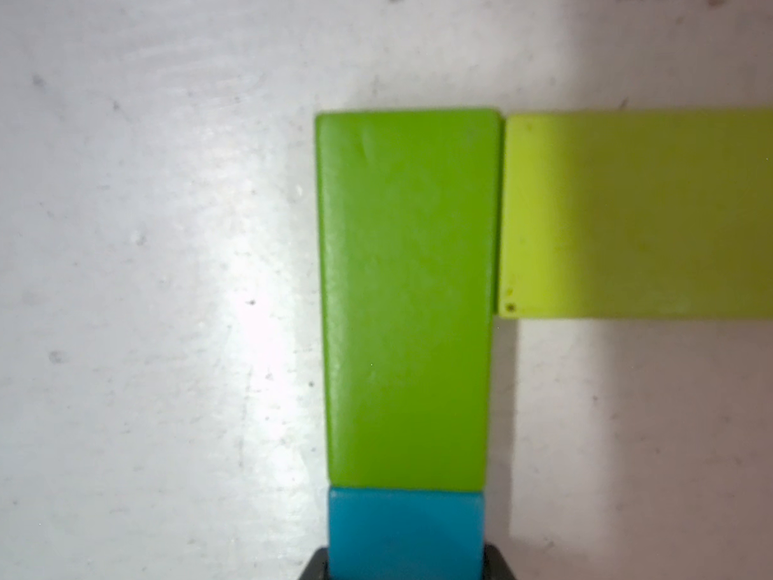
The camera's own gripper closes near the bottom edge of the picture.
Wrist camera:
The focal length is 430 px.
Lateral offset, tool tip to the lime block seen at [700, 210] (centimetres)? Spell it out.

Right: four centimetres

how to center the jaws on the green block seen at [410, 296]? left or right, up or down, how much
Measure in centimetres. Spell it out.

Left: zero centimetres and up: six centimetres

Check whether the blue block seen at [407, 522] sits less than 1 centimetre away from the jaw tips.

No

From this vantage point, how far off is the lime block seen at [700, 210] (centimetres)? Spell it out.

Seven centimetres

